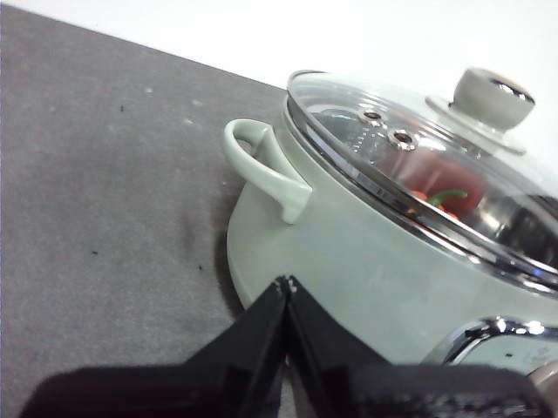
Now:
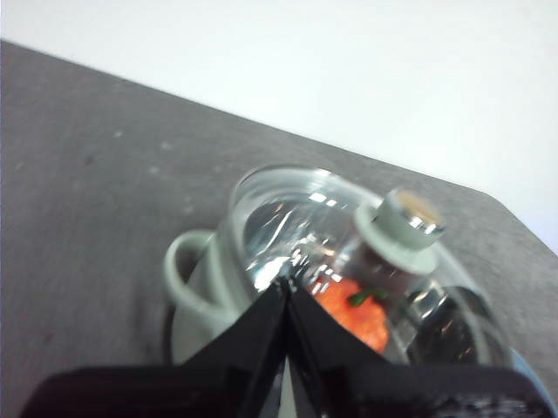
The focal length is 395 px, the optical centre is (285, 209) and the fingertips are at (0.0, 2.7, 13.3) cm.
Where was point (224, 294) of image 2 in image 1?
[296, 172]
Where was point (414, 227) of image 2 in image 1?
[504, 95]
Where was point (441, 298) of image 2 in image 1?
[518, 205]
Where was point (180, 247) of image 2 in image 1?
[236, 130]
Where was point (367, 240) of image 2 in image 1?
[448, 120]
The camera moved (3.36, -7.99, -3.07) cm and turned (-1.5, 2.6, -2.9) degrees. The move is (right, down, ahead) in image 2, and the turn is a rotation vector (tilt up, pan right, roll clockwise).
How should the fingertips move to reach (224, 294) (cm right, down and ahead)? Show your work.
Match in image 1: (296, 172)
Lens distortion: small
Corrected for the turn = (296, 172) rotated by (1.5, -2.6, 2.9) degrees = (280, 162)
Parallax in y = 162 − 294 = -132 px
Pixels from centre = 162 − 209 = -47 px
Depth = (focal length × move down − pixels from centre × move ahead) / parallax = (395 × (-7.99) − (-47) × (-3.07)) / (-132) = (-3156.05 − 144.29) / (-132) = -3300.34 / (-132) = 25.0 cm
Right of the camera = (x − centre x) × depth / focal length = (224 − 285) × 25.0 / 395 = -3.9 cm
Down from the camera = (y − centre y) × depth / focal length = (294 − 209) × 25.0 / 395 = 5.4 cm
From the fingertips = (right, down, depth) − fingertips = (-3.9, 5.4, 25.0) − (0.0, 2.7, 13.3) = (-3.9, 2.7, 11.7) cm
Between the fingers? no
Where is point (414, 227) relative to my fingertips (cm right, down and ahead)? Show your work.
Match in image 1: (504, 95)
Lens distortion: small
Corrected for the turn = (504, 95) rotated by (1.5, -2.6, 2.9) degrees = (488, 97)
Parallax in y = 97 − 227 = -130 px
Pixels from centre = 97 − 209 = -112 px
Depth = (focal length × move down − pixels from centre × move ahead) / parallax = (395 × (-7.99) − (-112) × (-3.07)) / (-130) = (-3156.05 − 343.84) / (-130) = -3499.89 / (-130) = 26.9 cm
Right of the camera = (x − centre x) × depth / focal length = (414 − 285) × 26.9 / 395 = 8.8 cm
Down from the camera = (y − centre y) × depth / focal length = (227 − 209) × 26.9 / 395 = 1.2 cm
From the fingertips = (right, down, depth) − fingertips = (8.8, 1.2, 26.9) − (0.0, 2.7, 13.3) = (8.8, -1.5, 13.6) cm
Between the fingers? no
